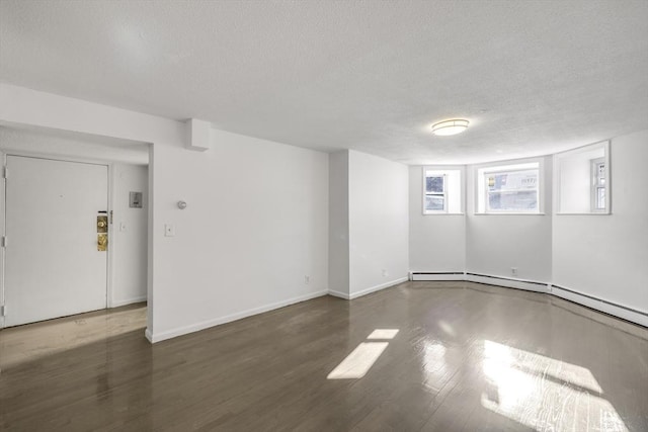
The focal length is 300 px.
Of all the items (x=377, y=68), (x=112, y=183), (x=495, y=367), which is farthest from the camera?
(x=112, y=183)

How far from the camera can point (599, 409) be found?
6.75 ft

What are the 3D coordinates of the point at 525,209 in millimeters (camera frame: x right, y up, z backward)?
(3720, 112, -5500)

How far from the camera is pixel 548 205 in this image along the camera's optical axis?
17.0 feet

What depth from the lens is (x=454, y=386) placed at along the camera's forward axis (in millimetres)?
2322

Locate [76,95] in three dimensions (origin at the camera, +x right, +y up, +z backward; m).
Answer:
(-2.18, 1.06, -2.63)

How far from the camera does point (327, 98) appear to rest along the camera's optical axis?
2.68 meters

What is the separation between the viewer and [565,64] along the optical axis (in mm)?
2033

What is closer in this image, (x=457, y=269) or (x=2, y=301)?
(x=2, y=301)

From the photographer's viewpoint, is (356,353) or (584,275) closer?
(356,353)

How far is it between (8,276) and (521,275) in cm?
767

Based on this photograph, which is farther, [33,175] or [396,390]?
[33,175]

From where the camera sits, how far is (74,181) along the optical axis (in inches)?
160

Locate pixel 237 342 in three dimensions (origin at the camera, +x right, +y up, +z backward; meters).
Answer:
(-0.91, -1.33, -3.14)

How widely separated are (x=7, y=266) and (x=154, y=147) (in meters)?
2.44

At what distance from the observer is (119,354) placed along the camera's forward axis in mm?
2861

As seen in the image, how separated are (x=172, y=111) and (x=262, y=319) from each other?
8.63 feet

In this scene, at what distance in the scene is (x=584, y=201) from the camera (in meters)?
4.78

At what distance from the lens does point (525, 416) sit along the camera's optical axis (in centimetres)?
199

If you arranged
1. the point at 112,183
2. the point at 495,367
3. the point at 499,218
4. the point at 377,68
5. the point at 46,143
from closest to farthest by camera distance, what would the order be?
the point at 377,68
the point at 495,367
the point at 46,143
the point at 112,183
the point at 499,218

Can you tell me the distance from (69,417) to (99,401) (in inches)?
7.2

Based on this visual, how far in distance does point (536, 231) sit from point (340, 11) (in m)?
5.44

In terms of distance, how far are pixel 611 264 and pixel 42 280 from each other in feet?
24.7
